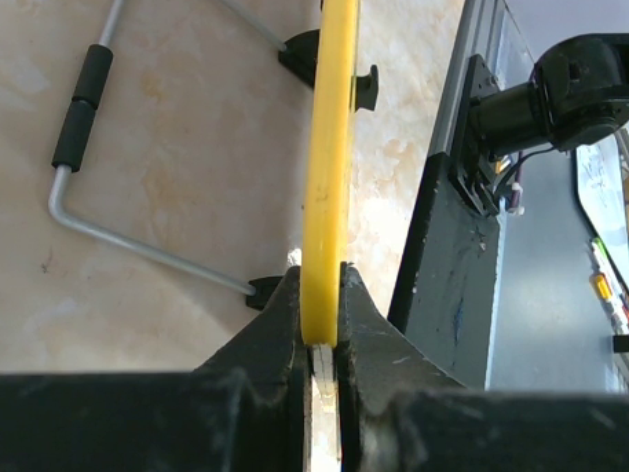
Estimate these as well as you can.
Can you tell how far the spot at [542, 32] is from the camera, in cm? Tell me briefly. Its depth is about 78.2 centimetres.
Tell me the distance from the viewpoint to the spot at [105, 227]. Answer in cm. Tell me briefly. Around 21.2 centimetres.
Of the two, the spot at [241, 90] and the spot at [364, 256], which is closest to the camera? Tell me briefly. Closer: the spot at [241, 90]
Need depth of the spot at [329, 244] from the camera. Answer in cm. Tell me briefly. Around 8.5 centimetres.
I need the actual distance from the spot at [105, 227] to the spot at [364, 256], not the on-screen one. Answer in cm. Tell me briefly. It's about 18.1 centimetres.
Which has the lower depth value, the spot at [73, 419] or the spot at [562, 293]? Tell me briefly. The spot at [73, 419] is closer to the camera.
